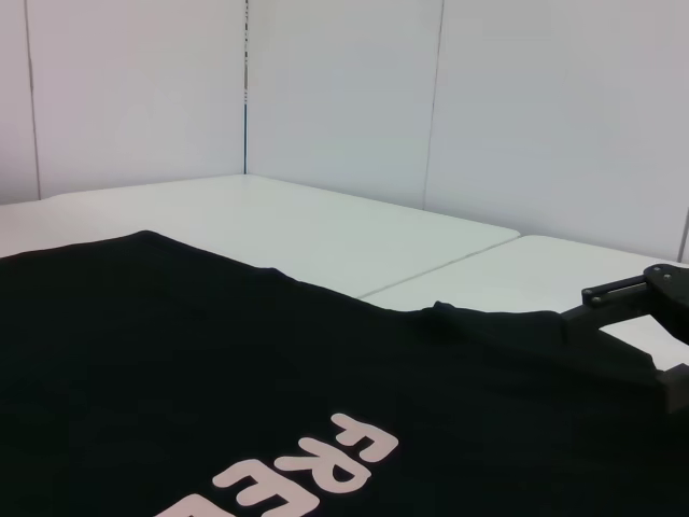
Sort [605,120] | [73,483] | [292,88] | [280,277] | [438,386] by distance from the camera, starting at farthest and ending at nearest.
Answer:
1. [292,88]
2. [605,120]
3. [280,277]
4. [438,386]
5. [73,483]

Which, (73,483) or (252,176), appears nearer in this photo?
(73,483)

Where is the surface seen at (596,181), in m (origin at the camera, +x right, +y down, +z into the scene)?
(0.321, -0.099, 0.816)

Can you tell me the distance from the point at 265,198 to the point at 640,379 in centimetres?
64.6

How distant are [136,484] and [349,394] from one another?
0.138m

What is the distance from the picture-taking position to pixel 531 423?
382 millimetres

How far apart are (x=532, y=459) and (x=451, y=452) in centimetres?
4.2

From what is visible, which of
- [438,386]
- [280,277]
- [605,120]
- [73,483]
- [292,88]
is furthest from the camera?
[292,88]

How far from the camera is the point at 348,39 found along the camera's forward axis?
0.985m

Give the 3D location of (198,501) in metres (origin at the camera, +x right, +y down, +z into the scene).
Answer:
(-0.063, 0.110, 0.303)

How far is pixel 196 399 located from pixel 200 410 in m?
0.015

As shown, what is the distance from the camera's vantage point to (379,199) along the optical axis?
1.012 metres

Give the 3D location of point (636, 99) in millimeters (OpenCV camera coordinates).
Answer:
(347, -188, 768)

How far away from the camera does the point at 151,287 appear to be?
1.911ft

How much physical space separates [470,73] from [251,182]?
0.398m

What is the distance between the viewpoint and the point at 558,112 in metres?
0.826

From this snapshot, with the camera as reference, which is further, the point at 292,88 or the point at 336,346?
the point at 292,88

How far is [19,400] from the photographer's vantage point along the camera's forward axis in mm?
404

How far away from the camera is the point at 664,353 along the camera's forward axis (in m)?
0.520

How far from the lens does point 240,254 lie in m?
0.706

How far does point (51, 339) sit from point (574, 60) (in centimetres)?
66.2

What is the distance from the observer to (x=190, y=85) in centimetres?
103.5

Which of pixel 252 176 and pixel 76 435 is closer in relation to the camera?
pixel 76 435
